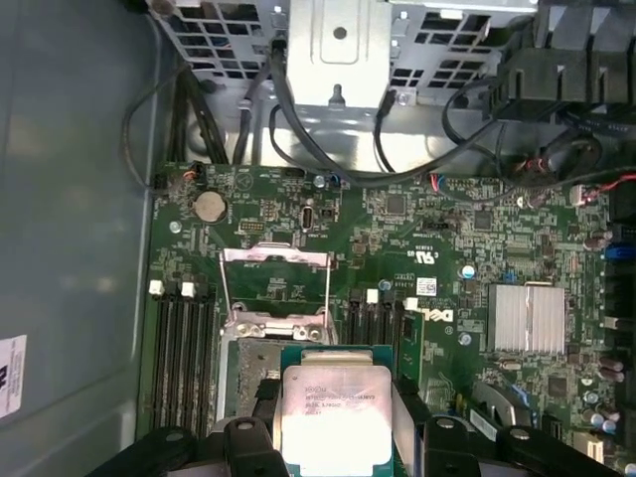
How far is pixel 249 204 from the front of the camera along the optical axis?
26.4 cm

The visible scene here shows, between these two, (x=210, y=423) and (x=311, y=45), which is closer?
(x=311, y=45)

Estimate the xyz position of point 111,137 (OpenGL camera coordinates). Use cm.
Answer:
(-11.1, 5.8, -21.4)

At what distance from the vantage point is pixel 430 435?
0.334ft

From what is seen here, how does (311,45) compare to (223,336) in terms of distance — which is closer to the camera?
(311,45)

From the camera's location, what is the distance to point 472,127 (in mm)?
280

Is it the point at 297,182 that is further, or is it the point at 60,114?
the point at 297,182

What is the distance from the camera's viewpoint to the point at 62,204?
0.569 feet

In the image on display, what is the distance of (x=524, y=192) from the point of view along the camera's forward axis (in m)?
0.261

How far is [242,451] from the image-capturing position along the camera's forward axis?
9.5 centimetres

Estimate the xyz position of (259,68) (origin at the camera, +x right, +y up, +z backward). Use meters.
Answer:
(-0.037, 0.115, -0.259)

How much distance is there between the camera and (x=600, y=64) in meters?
0.190

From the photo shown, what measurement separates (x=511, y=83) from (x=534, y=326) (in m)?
0.147

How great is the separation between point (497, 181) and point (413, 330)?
117 millimetres

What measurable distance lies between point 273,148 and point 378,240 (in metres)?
0.098

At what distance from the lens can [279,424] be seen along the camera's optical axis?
139 mm

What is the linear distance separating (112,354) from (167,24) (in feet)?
0.621

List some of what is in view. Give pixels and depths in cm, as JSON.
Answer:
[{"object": "cpu cover", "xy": [258, 254], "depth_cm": 22.0}]
